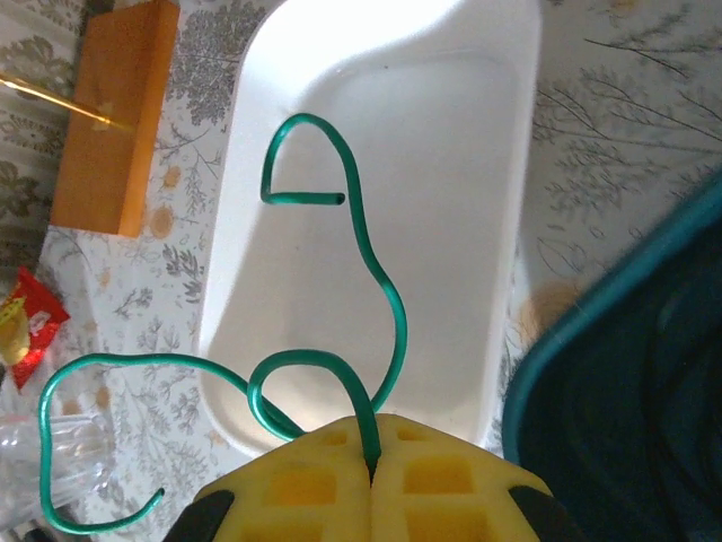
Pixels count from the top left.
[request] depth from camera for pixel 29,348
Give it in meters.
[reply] 0.422 m
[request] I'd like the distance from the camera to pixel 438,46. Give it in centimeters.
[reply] 24.9 cm
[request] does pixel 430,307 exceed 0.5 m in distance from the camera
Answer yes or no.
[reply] no
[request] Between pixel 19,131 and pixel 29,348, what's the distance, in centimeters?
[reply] 24.7 cm
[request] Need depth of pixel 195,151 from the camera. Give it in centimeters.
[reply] 35.9 cm
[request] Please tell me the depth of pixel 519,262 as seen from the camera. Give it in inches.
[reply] 8.8 in
